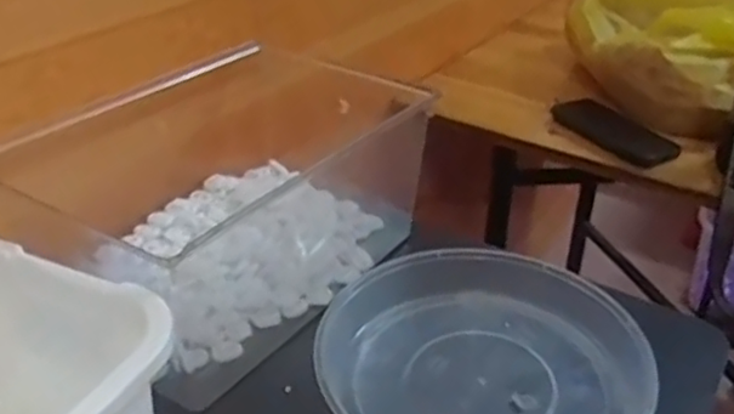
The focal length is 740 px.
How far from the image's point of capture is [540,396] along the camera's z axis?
0.524 m

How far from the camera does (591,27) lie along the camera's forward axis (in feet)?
3.391

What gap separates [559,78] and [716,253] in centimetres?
35.2

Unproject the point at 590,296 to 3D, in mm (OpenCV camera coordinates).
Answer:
(178, 72, 579)

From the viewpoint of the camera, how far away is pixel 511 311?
23.84 inches

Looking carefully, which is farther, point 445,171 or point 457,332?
point 445,171

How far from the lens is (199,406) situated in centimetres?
52.3

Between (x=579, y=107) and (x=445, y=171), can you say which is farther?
(x=445, y=171)

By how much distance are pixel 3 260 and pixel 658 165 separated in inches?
27.65

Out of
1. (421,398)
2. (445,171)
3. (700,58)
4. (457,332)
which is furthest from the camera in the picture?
(445,171)

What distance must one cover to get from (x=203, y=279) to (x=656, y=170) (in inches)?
21.67

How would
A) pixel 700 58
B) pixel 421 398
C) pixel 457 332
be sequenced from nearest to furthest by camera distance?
pixel 421 398 < pixel 457 332 < pixel 700 58

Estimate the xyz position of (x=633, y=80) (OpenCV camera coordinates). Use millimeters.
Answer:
(342, -162, 930)

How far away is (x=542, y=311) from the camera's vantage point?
60.0 cm

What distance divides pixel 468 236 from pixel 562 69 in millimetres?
342

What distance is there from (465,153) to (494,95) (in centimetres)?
14.2

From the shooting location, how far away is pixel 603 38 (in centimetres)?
100.0

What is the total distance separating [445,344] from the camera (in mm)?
570

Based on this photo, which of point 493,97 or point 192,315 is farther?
point 493,97

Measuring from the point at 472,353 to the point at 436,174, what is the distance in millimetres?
683

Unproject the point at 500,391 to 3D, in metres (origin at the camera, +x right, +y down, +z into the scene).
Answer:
(0.097, 0.134, 0.533)

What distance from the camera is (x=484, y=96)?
1.036 meters

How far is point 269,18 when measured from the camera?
77.5 centimetres
